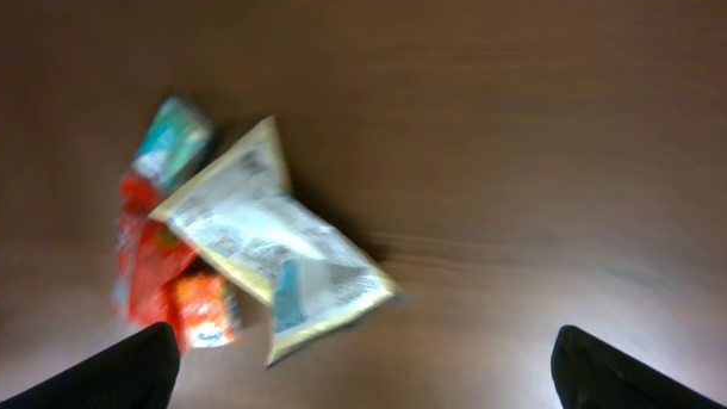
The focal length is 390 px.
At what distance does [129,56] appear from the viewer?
387 millimetres

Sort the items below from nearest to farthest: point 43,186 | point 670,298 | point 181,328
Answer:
point 670,298 < point 181,328 < point 43,186

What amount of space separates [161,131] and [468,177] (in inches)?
11.40

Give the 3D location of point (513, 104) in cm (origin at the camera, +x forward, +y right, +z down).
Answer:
(32.6, 12.7, -8.5)

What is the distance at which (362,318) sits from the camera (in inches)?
15.11

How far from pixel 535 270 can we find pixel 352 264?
0.16 metres

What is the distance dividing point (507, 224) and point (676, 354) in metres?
0.18

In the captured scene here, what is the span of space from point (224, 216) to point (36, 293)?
0.32 meters

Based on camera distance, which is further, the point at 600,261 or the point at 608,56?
the point at 600,261

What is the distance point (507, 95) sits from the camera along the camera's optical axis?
12.81 inches

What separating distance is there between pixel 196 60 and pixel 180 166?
0.10 metres

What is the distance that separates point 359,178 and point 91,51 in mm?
309

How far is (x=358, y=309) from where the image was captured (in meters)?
0.32

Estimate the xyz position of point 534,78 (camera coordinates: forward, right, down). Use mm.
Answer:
(319, 142, -105)

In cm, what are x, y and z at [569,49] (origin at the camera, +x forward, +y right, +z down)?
(31.1, 16.7, -12.6)

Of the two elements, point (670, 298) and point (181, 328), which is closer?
point (670, 298)

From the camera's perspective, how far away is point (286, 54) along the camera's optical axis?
35.6cm

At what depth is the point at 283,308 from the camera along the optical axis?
340 millimetres

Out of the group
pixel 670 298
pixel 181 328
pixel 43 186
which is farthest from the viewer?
pixel 43 186

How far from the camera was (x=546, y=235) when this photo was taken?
33.8 cm

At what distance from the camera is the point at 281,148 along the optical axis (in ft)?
1.22

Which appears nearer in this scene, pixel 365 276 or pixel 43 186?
pixel 365 276

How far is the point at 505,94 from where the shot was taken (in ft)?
1.07
